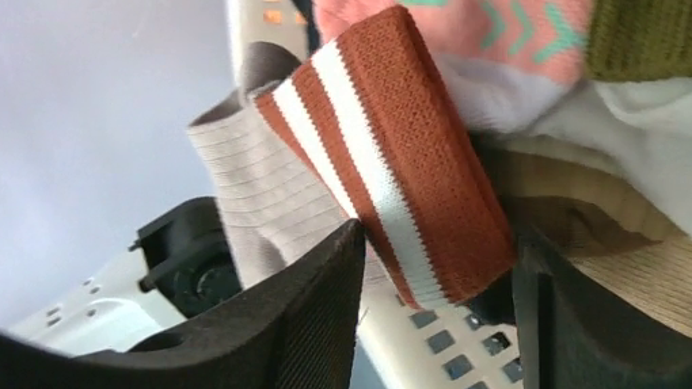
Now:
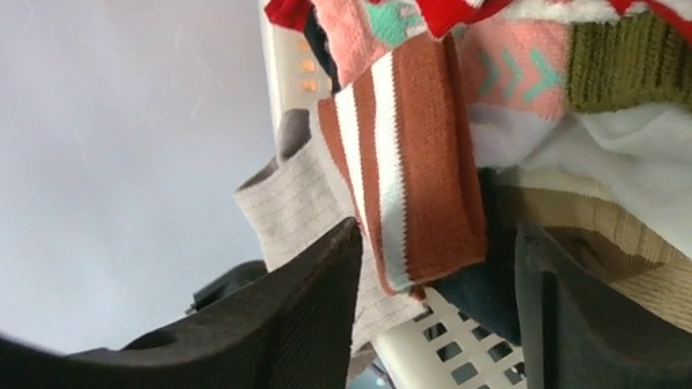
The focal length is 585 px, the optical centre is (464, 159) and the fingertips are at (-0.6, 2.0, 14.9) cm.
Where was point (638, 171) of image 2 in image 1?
[656, 149]
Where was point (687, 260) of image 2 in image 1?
[689, 240]
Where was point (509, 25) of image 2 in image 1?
out of view
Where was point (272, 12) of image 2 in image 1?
out of view
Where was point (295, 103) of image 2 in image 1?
[258, 36]
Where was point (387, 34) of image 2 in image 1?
out of view
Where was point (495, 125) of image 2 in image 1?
[497, 85]
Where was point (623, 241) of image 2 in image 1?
[623, 217]
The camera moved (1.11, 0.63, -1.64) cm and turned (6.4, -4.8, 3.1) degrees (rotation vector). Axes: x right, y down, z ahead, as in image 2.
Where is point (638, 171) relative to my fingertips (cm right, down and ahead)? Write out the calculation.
Match in image 1: (656, 149)
Lens distortion: small
Corrected for the turn = (656, 149) rotated by (-6.4, 4.8, -3.1) degrees = (714, 203)
Disparity in x = 714 - 638 = 76 px
Pixels from centre = 714 - 464 = 250 px
Depth = (focal length * move right - pixels from centre * move ahead) / disparity = (585 * 1.11 - 250 * (-1.64)) / 76 = (649.35 - (-410)) / 76 = 1059.35 / 76 = 13.9 cm
Right of the camera = (x - centre x) * depth / focal length = (638 - 464) * 13.9 / 585 = 4.1 cm
Down from the camera = (y - centre y) * depth / focal length = (171 - 159) * 13.9 / 585 = 0.3 cm
Offset = (right, down, depth) - fingertips = (4.1, 0.3, 13.9) - (-0.6, 2.0, 14.9) = (4.7, -1.7, -1.0) cm
Is that point where the fingertips would close? no
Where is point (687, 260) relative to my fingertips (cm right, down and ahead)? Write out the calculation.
Match in image 1: (689, 240)
Lens distortion: small
Corrected for the turn = (689, 240) rotated by (-6.4, 4.8, -3.1) degrees = (759, 298)
Disparity in x = 759 - 687 = 72 px
Pixels from centre = 759 - 464 = 295 px
Depth = (focal length * move right - pixels from centre * move ahead) / disparity = (585 * 1.11 - 295 * (-1.64)) / 72 = (649.35 - (-483.8)) / 72 = 1133.15 / 72 = 15.7 cm
Right of the camera = (x - centre x) * depth / focal length = (687 - 464) * 15.7 / 585 = 6.0 cm
Down from the camera = (y - centre y) * depth / focal length = (260 - 159) * 15.7 / 585 = 2.7 cm
Offset = (right, down, depth) - fingertips = (6.0, 2.7, 15.7) - (-0.6, 2.0, 14.9) = (6.6, 0.7, 0.8) cm
Is that point where the fingertips would close? no
